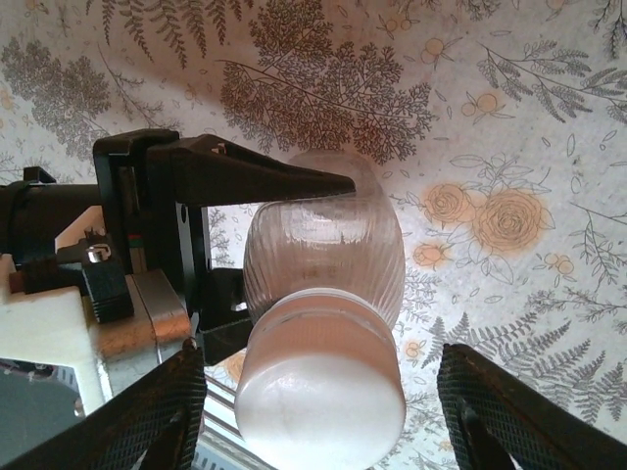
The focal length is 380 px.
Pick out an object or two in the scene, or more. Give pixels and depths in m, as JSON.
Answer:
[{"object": "white cap", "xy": [318, 397], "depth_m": 0.101}]

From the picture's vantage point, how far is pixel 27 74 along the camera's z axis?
0.337 meters

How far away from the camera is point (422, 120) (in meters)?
0.248

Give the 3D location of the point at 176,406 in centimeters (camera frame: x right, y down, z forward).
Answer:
(-2.9, 3.5, 7.9)

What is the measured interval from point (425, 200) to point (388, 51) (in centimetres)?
10.0

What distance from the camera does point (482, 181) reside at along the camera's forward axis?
248 millimetres

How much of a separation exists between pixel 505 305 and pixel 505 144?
0.112 meters

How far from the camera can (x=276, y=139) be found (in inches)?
11.15

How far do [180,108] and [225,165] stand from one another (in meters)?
0.197

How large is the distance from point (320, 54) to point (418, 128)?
0.271ft

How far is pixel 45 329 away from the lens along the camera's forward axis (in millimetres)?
95

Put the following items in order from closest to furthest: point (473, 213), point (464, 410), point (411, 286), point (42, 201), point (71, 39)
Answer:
point (464, 410) → point (42, 201) → point (473, 213) → point (411, 286) → point (71, 39)

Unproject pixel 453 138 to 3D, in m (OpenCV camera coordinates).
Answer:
(0.089, -0.065, 0.246)

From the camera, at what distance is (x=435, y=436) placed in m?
0.320

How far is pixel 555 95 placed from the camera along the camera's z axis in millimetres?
221

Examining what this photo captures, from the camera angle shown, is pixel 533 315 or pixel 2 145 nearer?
pixel 533 315

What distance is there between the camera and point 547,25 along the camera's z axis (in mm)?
212

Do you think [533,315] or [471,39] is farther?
[533,315]
